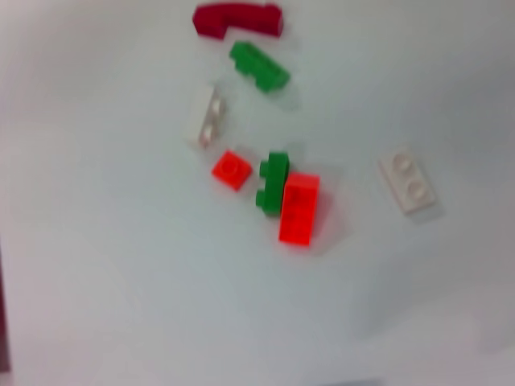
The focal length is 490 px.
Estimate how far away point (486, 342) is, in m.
0.230
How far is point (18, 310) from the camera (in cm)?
25.7
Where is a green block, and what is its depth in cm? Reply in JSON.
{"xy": [253, 62], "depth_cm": 26.2}
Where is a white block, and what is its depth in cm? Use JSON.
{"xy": [412, 190], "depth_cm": 24.7}
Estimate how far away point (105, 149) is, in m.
0.274
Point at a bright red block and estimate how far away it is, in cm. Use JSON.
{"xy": [301, 188], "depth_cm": 23.5}
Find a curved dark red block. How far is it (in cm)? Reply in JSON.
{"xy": [215, 18], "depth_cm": 27.1}
